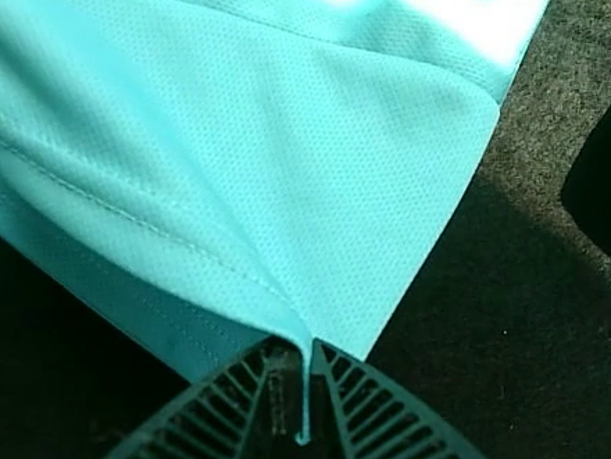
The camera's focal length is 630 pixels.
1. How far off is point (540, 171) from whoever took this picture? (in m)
about 0.21 m
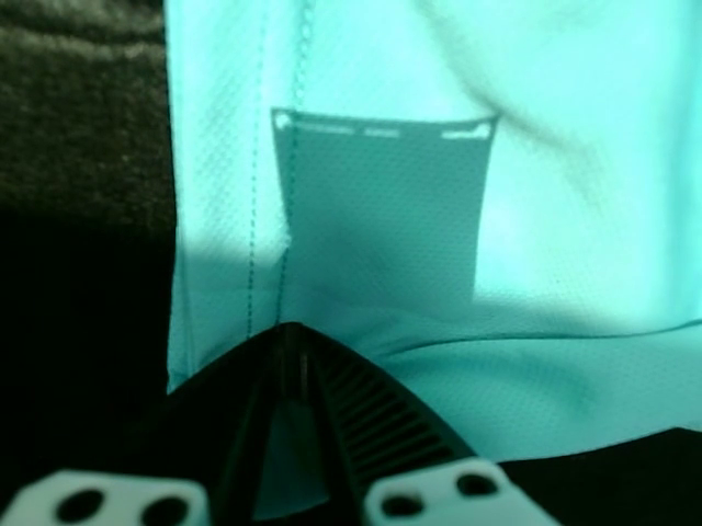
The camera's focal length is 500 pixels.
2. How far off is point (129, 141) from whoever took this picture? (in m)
about 0.11 m
